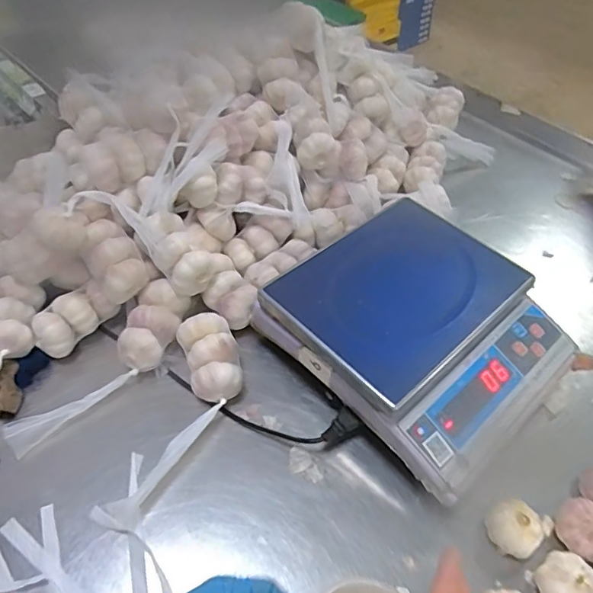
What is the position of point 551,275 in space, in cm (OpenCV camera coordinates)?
(39.6, -3.3, 77.9)

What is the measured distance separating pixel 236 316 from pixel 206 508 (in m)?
0.23

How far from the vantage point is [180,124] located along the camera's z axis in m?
0.64

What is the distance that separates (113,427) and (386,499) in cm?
32.2

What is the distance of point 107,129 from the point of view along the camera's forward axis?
2.441 ft

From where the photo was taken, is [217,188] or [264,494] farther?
[217,188]

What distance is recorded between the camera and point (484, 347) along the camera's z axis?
1.932 feet

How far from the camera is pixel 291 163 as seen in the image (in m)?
0.74

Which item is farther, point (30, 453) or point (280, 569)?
point (30, 453)

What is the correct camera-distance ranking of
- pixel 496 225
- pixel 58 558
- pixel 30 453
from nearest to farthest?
pixel 58 558 < pixel 30 453 < pixel 496 225

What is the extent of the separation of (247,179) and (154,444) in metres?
0.36

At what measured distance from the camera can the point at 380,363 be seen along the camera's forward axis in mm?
560

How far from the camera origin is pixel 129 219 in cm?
62.9

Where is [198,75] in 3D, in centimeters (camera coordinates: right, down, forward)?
(-13.9, -31.4, 71.2)

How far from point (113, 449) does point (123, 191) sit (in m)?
0.32

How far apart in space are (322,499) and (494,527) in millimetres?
175

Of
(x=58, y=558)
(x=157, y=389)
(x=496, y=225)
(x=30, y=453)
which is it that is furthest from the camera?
(x=496, y=225)

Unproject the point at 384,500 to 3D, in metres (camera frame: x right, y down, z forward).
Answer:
(0.096, 0.222, 0.545)

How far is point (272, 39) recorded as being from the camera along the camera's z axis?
2.429ft

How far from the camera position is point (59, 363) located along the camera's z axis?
62.8 cm

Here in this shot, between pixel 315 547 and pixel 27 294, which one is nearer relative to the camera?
pixel 315 547

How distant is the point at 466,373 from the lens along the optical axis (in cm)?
56.7

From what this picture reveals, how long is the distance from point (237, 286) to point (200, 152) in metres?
0.18
